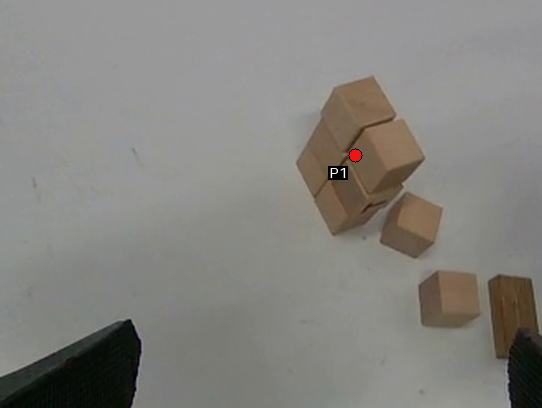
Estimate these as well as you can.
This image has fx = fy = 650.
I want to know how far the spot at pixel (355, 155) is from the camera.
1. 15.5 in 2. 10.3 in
1
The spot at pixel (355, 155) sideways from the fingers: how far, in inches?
0.4 in to the right
